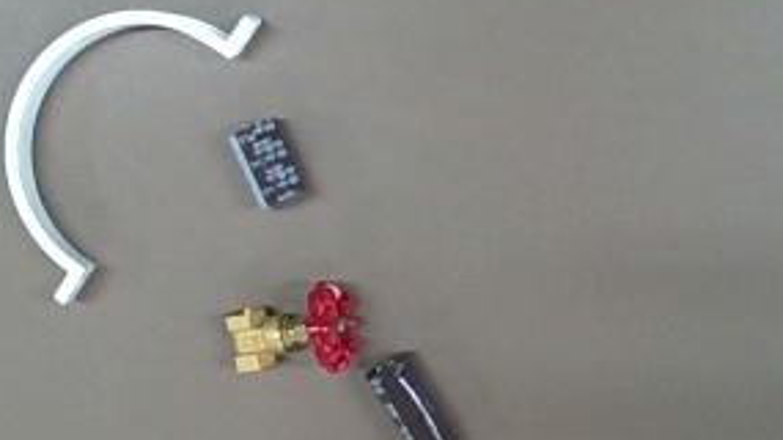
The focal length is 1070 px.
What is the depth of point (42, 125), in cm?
62.8
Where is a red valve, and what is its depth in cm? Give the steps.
Position in the image: (331, 323)
Edges: (332, 281), (332, 372)
Apparent size = 372 − 281 = 91 px
Actual size ≈ 5.1 cm
Distance from the camera = focal length × actual size / apparent size = 1070 × 5.1 / 91 = 60.0 cm
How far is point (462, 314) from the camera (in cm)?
63.4
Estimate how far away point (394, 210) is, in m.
0.628
